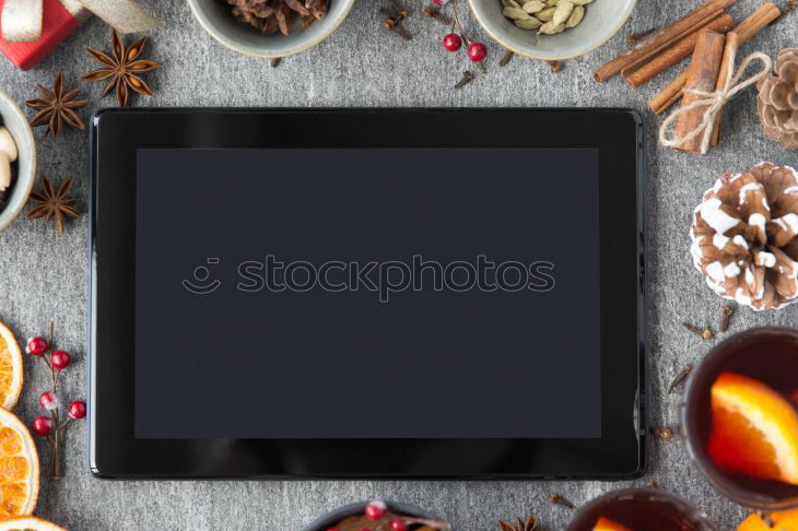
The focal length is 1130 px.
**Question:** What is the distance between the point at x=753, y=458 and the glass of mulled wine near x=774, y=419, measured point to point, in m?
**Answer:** About 0.020 metres apart.

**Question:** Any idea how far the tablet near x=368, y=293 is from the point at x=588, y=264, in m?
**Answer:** Around 0.105 metres.

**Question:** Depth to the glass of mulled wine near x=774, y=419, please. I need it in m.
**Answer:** Looks like 0.486 metres.

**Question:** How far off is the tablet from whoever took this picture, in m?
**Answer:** 0.536 metres.

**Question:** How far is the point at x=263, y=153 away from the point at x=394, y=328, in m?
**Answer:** I get 0.104 metres.

